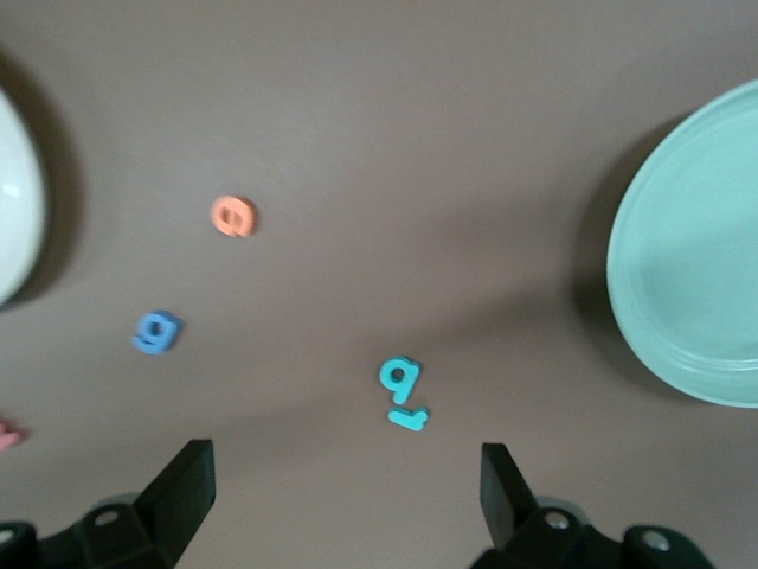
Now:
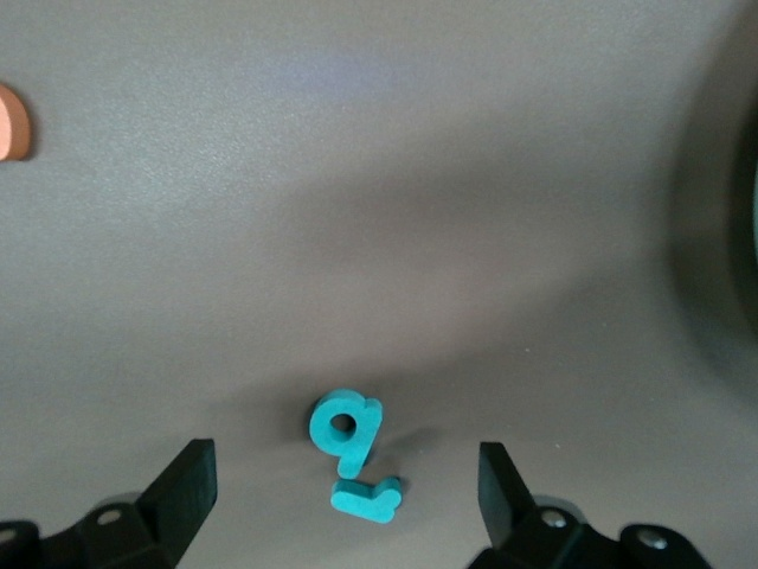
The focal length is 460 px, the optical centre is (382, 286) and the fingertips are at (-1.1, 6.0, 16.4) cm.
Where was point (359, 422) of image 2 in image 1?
[406, 373]
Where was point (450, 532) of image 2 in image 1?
[454, 438]
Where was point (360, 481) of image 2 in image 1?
[405, 407]
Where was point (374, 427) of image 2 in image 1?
[414, 376]
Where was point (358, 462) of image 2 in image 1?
[404, 396]
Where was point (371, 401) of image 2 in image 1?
[413, 363]
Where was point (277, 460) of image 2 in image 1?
[361, 391]
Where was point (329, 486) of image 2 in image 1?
[388, 408]
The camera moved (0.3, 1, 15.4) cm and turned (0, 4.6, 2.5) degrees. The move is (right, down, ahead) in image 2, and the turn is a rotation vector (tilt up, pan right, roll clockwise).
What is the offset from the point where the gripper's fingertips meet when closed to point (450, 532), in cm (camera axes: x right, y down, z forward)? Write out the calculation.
Same point in image 1: (454, 438)
Lens distortion: small
With the camera's turn undone = (454, 438) rotated by (0, -4.6, -2.5) degrees = (423, 434)
Disparity in y = 434 - 532 = -98 px
Pixels from centre = 434 - 286 = 148 px
Depth = (focal length * move down - pixels from centre * move ahead) / disparity = (460 * 1 - 148 * 15.4) / (-98) = (460 - 2279.2) / (-98) = -1819.2 / (-98) = 18.6 cm
Right of the camera ≈ 2.8 cm
Down from the camera ≈ 10.1 cm
From the fingertips = (right, down, depth) - fingertips = (2.8, 10.1, 18.6) - (-1.1, 6.0, 16.4) = (3.9, 4.1, 2.2) cm
Between the fingers? no
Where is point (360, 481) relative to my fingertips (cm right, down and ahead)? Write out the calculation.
Same point in image 1: (405, 407)
Lens distortion: small
With the camera's turn undone = (405, 407) rotated by (0, -4.6, -2.5) degrees = (373, 407)
Disparity in y = 407 - 481 = -74 px
Pixels from centre = 407 - 286 = 121 px
Depth = (focal length * move down - pixels from centre * move ahead) / disparity = (460 * 1 - 121 * 15.4) / (-74) = (460 - 1863.4) / (-74) = -1403.4 / (-74) = 19.0 cm
Right of the camera = (x - centre x) * depth / focal length = (360 - 382) * 19.0 / 460 = -0.9 cm
Down from the camera = (y - centre y) * depth / focal length = (481 - 286) * 19.0 / 460 = 8.1 cm
From the fingertips = (right, down, depth) - fingertips = (-0.9, 8.1, 19.0) - (-1.1, 6.0, 16.4) = (0.2, 2.1, 2.6) cm
Between the fingers? no
